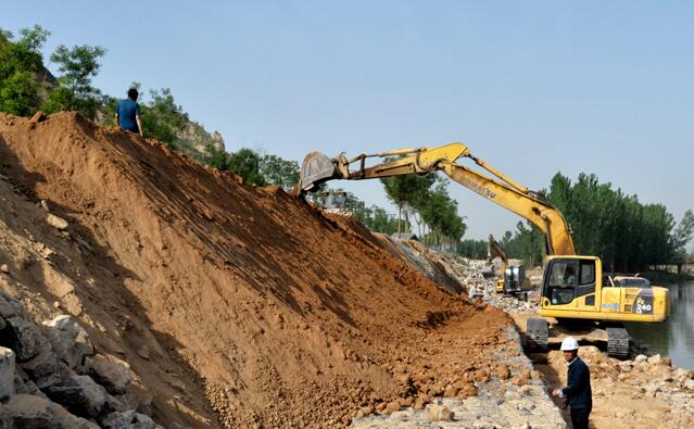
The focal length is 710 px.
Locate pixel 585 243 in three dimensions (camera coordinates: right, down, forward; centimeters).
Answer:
(2220, 272, 6638)

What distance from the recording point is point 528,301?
92.0 ft

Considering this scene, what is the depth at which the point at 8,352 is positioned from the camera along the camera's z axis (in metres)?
4.91

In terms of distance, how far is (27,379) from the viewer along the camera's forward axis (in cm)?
552

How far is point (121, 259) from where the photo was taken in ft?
32.5

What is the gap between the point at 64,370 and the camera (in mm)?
6023

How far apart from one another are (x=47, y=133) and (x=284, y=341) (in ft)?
17.5

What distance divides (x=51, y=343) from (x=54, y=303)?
1.63 m

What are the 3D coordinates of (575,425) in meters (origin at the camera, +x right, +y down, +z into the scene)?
(2.96, 2.73, 9.27)

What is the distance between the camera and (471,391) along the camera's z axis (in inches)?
403

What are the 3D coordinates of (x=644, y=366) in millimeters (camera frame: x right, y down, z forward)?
(6176, 3156, 14828)

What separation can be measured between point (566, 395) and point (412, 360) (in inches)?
126

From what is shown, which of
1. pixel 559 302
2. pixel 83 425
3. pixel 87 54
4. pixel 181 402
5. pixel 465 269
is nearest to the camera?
pixel 83 425

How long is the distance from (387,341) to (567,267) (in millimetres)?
5380

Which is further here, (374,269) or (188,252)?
(374,269)

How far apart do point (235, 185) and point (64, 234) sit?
25.2 feet

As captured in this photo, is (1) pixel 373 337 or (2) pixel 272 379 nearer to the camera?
(2) pixel 272 379

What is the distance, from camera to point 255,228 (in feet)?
47.6

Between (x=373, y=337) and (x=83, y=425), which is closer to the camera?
(x=83, y=425)

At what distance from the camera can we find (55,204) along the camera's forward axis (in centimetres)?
1027

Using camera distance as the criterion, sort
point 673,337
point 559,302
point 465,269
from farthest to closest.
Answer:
point 465,269 → point 673,337 → point 559,302

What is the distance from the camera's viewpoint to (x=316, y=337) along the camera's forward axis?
10352 mm

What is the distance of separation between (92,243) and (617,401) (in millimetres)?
8768
